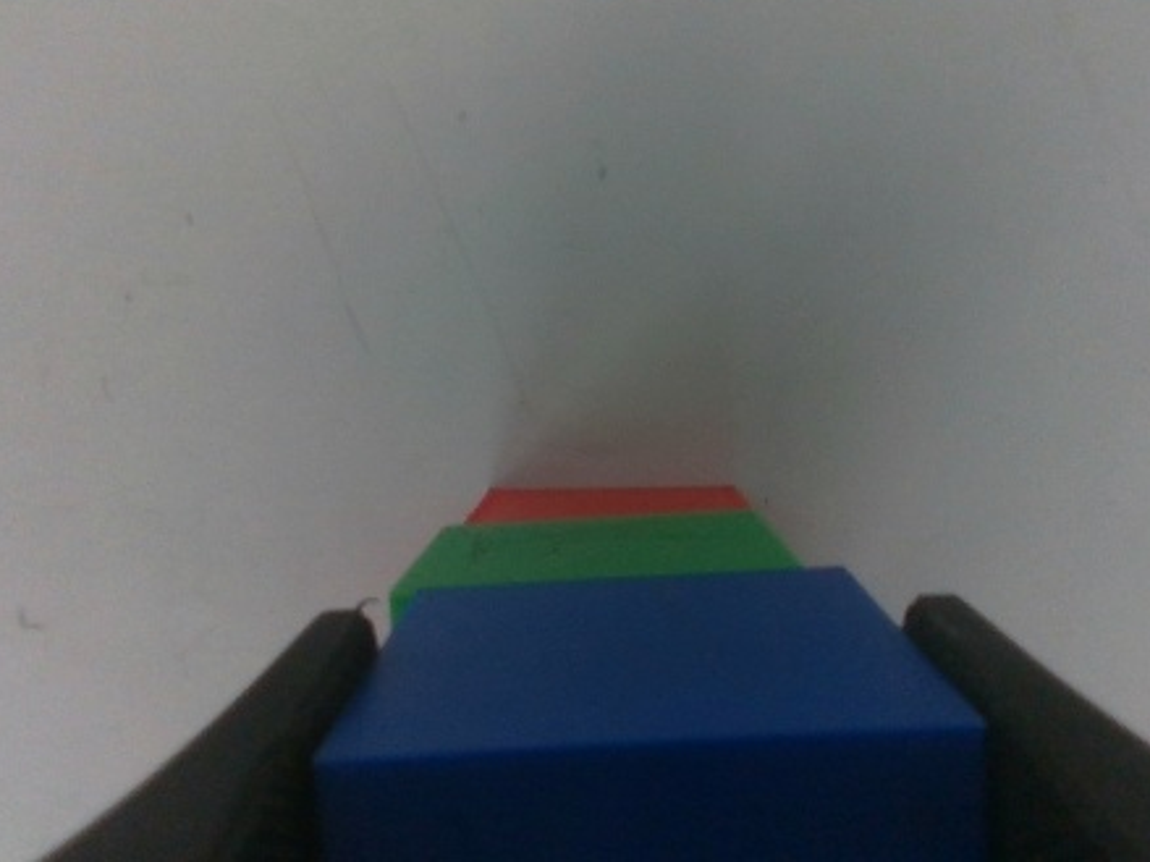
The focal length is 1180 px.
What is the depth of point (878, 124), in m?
0.233
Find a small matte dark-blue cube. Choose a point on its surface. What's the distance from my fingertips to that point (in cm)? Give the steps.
Where the fingertips would meet: pixel (646, 700), depth ≈ 11.9 cm
Small matte dark-blue cube: pixel (708, 716), depth ≈ 10.1 cm
Ahead = object depth − fingertip depth = 10.1 − 11.9 = -1.8 cm
Right of the fingertips ≈ 0.5 cm
Down from the fingertips ≈ -0.3 cm
Distance = √(ahead² + right² + down²) = √((-1.8)² + 0.5² + (-0.3)²) = 1.9 cm
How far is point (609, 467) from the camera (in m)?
0.234
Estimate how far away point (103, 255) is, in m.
0.231
